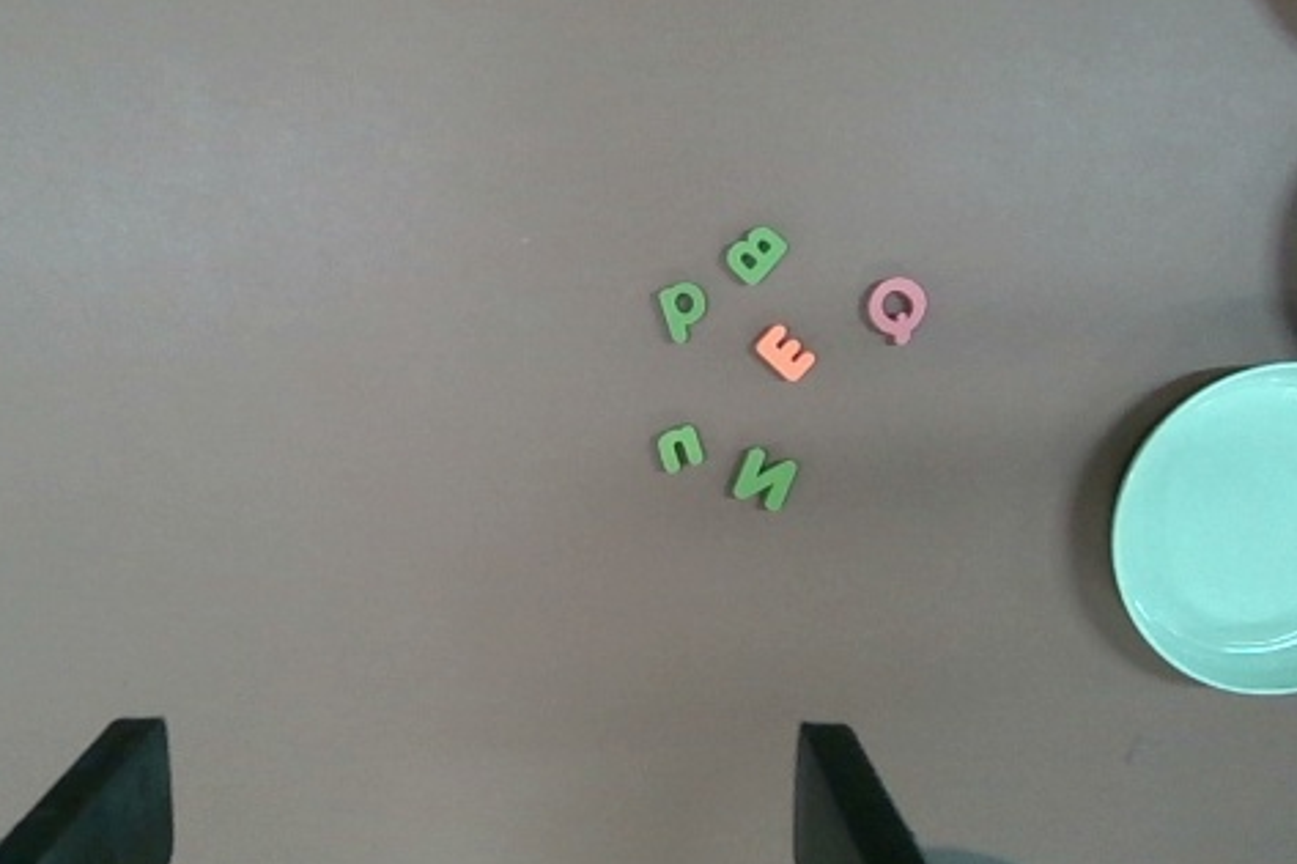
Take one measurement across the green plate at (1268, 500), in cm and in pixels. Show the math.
Physical size ≈ 19.9 cm
Edges: (1265, 366), (1265, 692)
Size in pixels = 692 - 366 = 326 px
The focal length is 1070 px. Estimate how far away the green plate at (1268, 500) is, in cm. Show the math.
Depth = focal length * physical size / size in pixels = 1070 * 19.9 / 326 = 65.3 cm
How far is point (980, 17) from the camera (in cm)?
60.3
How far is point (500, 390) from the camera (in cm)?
62.6
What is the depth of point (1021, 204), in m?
0.616
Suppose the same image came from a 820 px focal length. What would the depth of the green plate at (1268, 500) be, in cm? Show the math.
Depth = focal length * physical size / size in pixels = 820 * 19.9 / 326 = 50.1 cm
